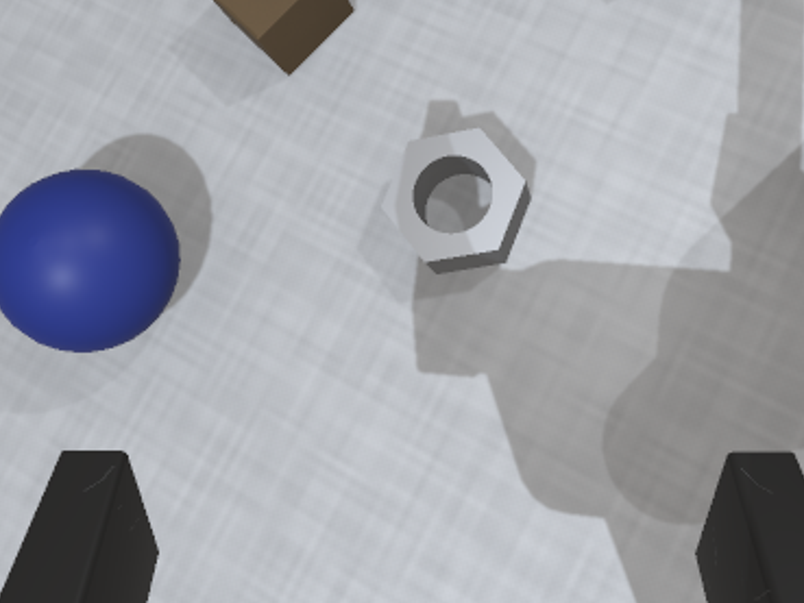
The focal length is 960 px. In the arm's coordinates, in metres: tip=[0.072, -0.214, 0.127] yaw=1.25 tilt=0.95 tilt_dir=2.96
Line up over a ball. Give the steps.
Ball: at (83, 260)
Going straight down, the gripper lands at: (532, 479)
Gap right in the image ≈ -0.120 m
Gap up in the image ≈ 0.059 m
Image right, in the arm's axes = (cos(yaw), sin(yaw)) = (cos(1.25), sin(1.25)) = (0.315, 0.949)
Image up, in the arm's axes = (-sin(yaw), cos(yaw)) = (-0.949, 0.315)
Move = gap right · image right + gap up · image up = -0.120 · (0.315, 0.949) + 0.059 · (-0.949, 0.315) = (-0.094, -0.095) m
New position = tip + move = (0.072, -0.214) + (-0.094, -0.095) = (-0.022, -0.309) m
Distance to move = √((-0.094)² + (-0.095)²) = 0.134 m
Lined up to begin with (within 0.02 m)? 0.134 ≥ 0.02, so no
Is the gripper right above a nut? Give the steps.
Nut: at (434, 170)
Going straight down, the gripper lands at: (532, 479)
Gap right in the image ≈ -0.026 m
Gap up in the image ≈ 0.092 m
Image right, in the arm's axes = (cos(yaw), sin(yaw)) = (cos(1.25), sin(1.25)) = (0.315, 0.949)
Image up, in the arm's axes = (-sin(yaw), cos(yaw)) = (-0.949, 0.315)
Move = gap right · image right + gap up · image up = -0.026 · (0.315, 0.949) + 0.092 · (-0.949, 0.315) = (-0.095, 0.004) m
New position = tip + move = (0.072, -0.214) + (-0.095, 0.004) = (-0.023, -0.210) m
Distance to move = √((-0.095)² + 0.004²) = 0.095 m
Lined up (within 0.02 m)? 0.095 ≥ 0.02, so no
